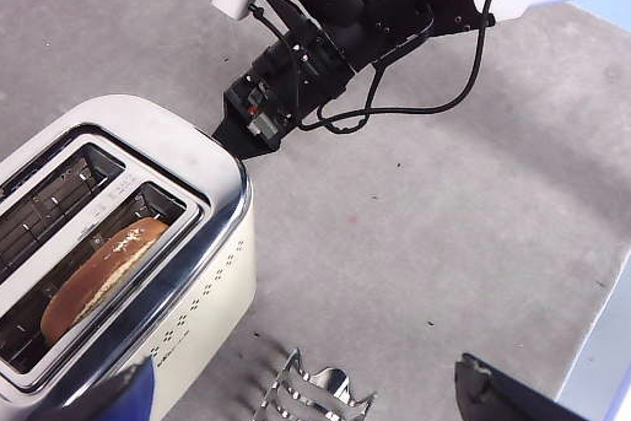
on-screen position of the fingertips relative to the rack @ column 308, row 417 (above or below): above
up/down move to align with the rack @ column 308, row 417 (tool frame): down: 226 millimeters
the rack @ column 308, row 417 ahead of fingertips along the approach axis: 293 millimeters
